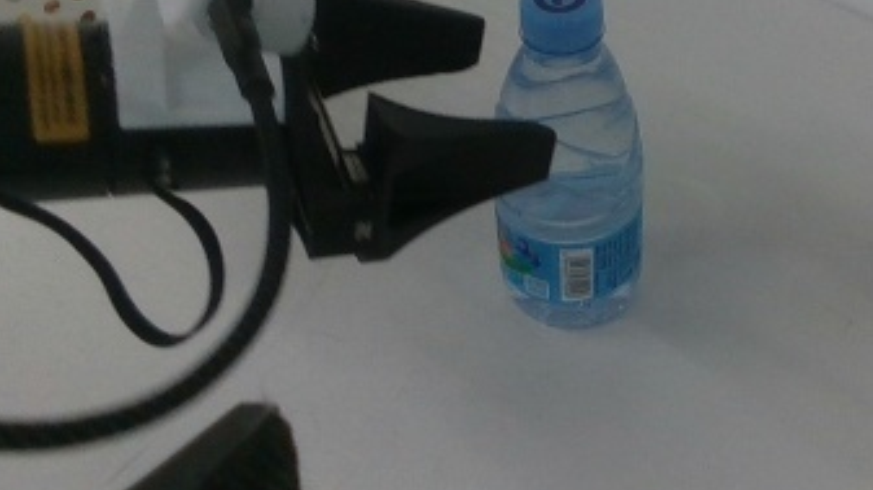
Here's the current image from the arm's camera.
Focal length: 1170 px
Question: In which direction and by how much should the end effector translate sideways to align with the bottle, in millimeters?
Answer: left: 15 millimetres

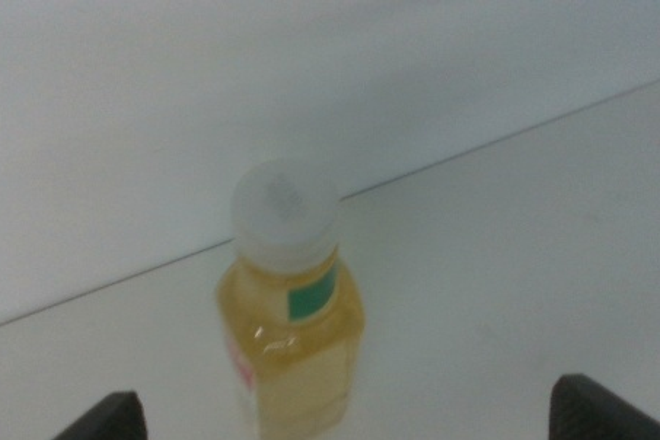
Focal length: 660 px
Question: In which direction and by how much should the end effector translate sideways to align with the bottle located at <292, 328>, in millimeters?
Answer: left: 22 millimetres

